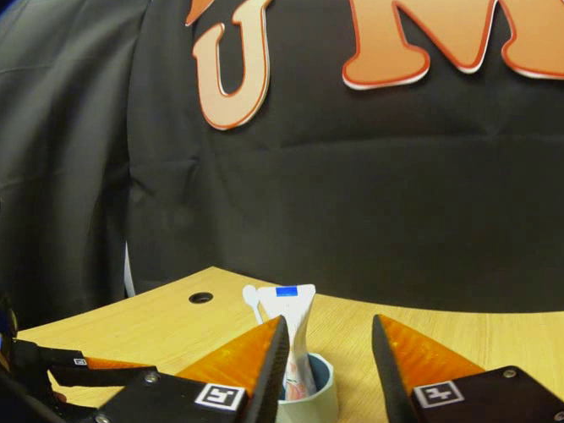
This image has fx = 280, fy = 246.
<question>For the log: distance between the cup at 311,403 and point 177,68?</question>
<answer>75.2cm</answer>
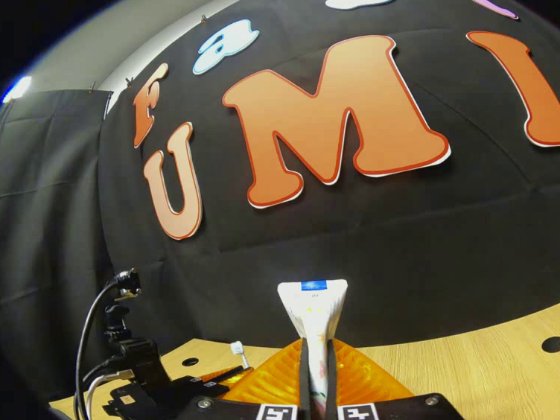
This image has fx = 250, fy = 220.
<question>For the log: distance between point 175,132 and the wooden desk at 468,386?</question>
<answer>78.6cm</answer>
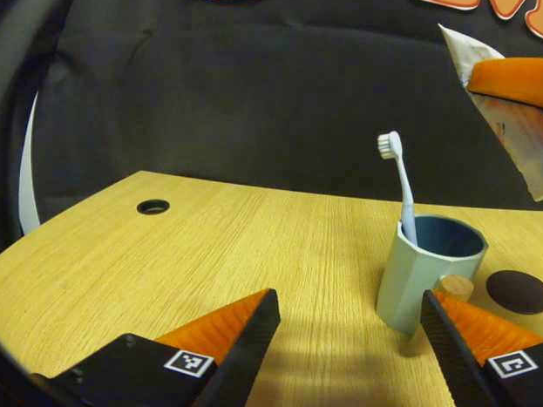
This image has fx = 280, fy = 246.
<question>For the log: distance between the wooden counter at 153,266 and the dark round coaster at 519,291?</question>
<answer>44.4cm</answer>
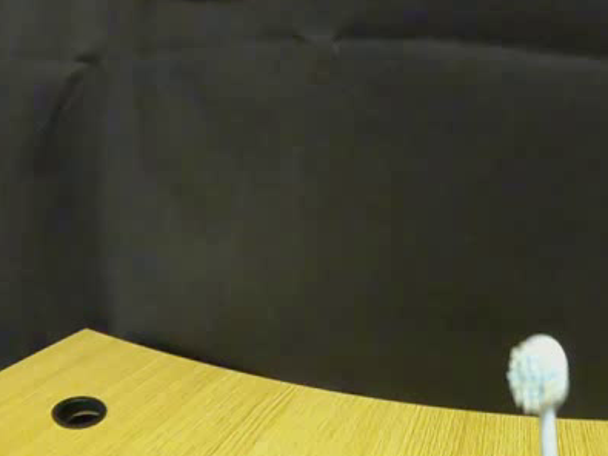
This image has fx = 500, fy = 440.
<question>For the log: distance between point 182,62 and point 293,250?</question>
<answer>20.7cm</answer>
